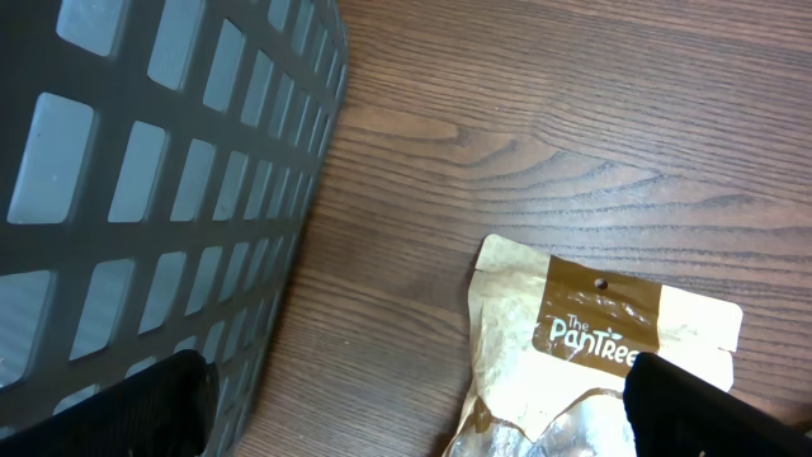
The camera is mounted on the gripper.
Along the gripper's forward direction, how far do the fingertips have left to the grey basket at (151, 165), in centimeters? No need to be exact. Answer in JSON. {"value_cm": 4}
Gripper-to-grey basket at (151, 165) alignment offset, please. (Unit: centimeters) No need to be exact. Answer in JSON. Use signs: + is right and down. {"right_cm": -7, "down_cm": -4}
